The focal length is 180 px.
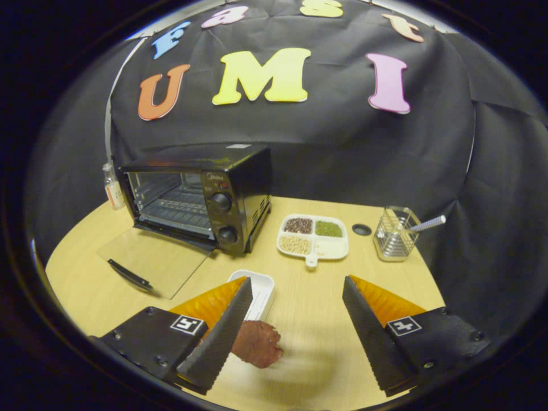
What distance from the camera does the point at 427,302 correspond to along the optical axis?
19.9 centimetres

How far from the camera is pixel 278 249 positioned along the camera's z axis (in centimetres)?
38.9

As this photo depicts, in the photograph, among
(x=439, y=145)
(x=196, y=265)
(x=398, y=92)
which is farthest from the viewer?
(x=439, y=145)

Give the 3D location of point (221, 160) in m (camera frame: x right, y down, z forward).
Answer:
(-0.099, -0.093, 0.320)

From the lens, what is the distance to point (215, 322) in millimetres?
77

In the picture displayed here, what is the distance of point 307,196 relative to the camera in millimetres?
677

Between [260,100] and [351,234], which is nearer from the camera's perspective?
[351,234]

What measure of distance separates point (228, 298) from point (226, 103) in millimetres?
709

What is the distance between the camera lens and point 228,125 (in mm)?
611

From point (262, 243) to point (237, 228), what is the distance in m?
0.108

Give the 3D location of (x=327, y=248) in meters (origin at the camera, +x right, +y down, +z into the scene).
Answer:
(0.109, 0.103, 0.361)

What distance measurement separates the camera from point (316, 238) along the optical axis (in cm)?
38.7

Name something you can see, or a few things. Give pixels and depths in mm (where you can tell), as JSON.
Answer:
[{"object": "toaster oven", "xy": [199, 197], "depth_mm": 522}, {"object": "wooden bench", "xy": [319, 319], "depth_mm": 221}, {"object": "food", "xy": [257, 342]}, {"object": "small white tray", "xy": [261, 291], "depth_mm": 266}, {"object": "wire holder", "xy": [396, 234]}]

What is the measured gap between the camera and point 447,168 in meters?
0.476

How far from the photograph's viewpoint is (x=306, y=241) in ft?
1.258

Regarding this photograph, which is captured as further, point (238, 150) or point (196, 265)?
point (238, 150)

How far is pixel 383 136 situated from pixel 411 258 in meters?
0.470

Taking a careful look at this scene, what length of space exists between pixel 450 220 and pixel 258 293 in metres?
0.842
